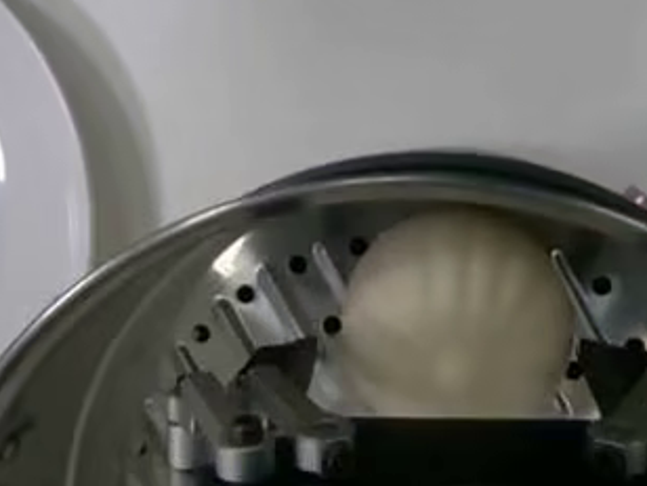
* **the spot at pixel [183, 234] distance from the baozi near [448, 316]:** 8cm
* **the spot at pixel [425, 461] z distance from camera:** 15cm
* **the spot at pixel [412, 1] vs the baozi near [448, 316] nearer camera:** The baozi near [448, 316]
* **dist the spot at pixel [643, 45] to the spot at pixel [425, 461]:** 29cm
